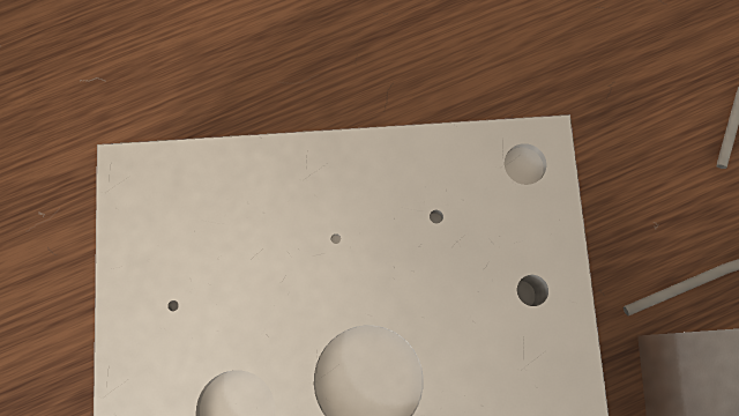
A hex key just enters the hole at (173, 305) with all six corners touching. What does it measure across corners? roughly 0.5 centimetres
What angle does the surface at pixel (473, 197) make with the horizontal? roughly 0°
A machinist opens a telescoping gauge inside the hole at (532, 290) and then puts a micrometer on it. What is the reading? roughly 1.4 centimetres
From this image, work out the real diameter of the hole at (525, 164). roughly 1.9 centimetres
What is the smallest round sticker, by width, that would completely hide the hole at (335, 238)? roughly 0.5 centimetres
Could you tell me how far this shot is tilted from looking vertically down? roughly 12°
